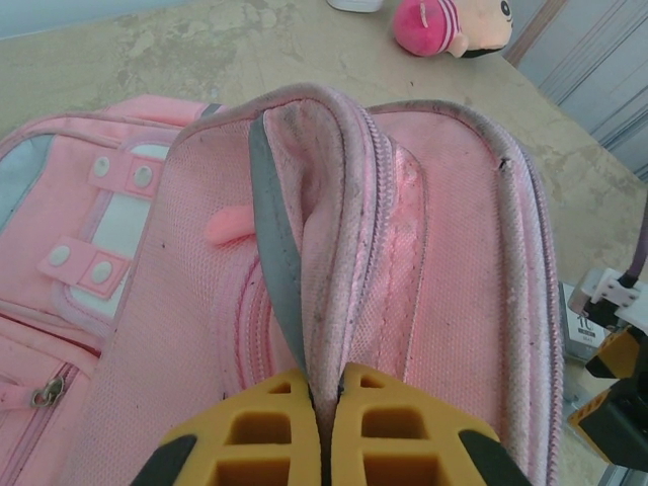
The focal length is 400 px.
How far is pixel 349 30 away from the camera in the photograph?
57.9 cm

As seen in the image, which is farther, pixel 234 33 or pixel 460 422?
pixel 234 33

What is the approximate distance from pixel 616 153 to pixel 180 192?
750 mm

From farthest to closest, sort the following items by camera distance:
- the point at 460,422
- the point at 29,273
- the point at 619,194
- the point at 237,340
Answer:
the point at 619,194 > the point at 29,273 > the point at 237,340 > the point at 460,422

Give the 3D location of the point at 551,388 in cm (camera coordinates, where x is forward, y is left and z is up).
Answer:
(8.4, -5.0, -3.2)

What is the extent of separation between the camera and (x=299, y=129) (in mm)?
118

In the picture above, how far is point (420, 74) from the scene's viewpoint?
1.877 ft

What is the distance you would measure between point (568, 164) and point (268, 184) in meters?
0.59

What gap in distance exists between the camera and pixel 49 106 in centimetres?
38.9

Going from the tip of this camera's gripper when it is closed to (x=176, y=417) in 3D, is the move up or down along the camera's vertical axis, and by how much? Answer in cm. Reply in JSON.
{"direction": "down", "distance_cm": 3.3}

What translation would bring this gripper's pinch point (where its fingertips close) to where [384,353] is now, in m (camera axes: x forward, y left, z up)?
(0.002, -0.015, 0.007)

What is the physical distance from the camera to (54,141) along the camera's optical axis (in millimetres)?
276

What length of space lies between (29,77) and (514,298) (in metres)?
0.49

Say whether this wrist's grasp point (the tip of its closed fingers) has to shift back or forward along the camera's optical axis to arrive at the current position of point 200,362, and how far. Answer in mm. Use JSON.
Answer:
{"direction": "forward", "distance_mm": 58}

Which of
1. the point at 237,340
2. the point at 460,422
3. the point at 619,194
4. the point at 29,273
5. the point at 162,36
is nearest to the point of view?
the point at 460,422

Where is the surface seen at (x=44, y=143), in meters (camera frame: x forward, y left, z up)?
(0.275, 0.195, 0.069)

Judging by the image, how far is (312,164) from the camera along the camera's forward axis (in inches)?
4.48

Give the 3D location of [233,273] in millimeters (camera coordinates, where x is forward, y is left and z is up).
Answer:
(155, 34, -13)

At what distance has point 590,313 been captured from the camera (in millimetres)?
306

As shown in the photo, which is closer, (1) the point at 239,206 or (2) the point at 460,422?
(2) the point at 460,422

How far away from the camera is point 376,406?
0.07 m

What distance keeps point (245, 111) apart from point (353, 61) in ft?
1.48

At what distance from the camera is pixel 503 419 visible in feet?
0.28

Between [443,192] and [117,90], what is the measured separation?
0.42m

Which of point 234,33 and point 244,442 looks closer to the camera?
point 244,442

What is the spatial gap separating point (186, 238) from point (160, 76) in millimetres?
356

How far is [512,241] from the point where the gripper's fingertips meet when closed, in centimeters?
5.7
